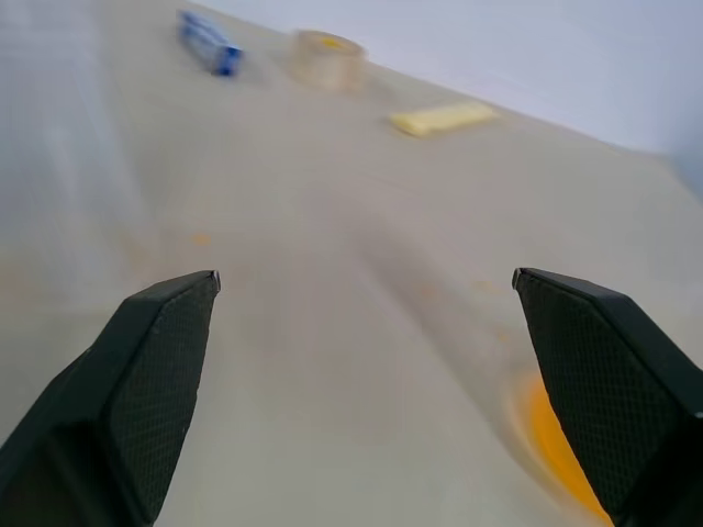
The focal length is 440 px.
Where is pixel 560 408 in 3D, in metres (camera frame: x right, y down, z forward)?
(0.041, 0.028, 0.082)

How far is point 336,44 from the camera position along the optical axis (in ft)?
1.879

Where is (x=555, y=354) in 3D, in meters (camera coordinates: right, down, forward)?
(0.041, 0.018, 0.085)

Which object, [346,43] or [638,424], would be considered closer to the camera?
[638,424]

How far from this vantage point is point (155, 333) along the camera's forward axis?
0.068 meters

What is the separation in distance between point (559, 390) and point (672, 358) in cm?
2.4

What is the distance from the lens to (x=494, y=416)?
21.8cm

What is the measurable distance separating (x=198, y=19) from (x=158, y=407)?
602 millimetres

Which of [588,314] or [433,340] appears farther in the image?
[433,340]

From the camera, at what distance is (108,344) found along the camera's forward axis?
0.212 ft

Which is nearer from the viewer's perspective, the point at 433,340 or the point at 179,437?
the point at 179,437

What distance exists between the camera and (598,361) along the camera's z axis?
7.0cm

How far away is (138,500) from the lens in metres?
0.063

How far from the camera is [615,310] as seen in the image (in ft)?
0.229

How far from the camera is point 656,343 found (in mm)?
64

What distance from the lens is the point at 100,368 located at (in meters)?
0.061

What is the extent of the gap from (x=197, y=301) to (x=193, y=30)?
55.6 centimetres

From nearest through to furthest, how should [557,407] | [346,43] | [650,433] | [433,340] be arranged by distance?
1. [650,433]
2. [557,407]
3. [433,340]
4. [346,43]

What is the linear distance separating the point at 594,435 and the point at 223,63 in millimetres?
530

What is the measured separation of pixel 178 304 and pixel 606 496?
0.078 meters

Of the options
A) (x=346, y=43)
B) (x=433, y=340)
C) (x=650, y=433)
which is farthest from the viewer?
(x=346, y=43)

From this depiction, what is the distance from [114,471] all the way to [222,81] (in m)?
0.509

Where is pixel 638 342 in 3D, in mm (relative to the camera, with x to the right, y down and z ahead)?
(44, 12, 64)
